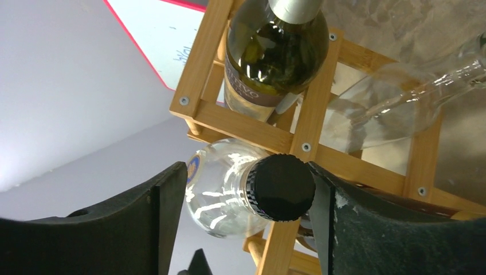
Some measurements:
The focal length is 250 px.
Operator: Left/right offset of the wine rack at 215,123 with respect to the end effector?
Robot: In the left-right direction, the wine rack at 215,123 is displaced from the claw by 2.5 centimetres to the left.
Operator: The wine rack at 215,123 — how far ahead of the fingertips along the approach axis?
Robot: The fingertips would draw even with the wine rack at 215,123 after a forward move of 5.7 centimetres.
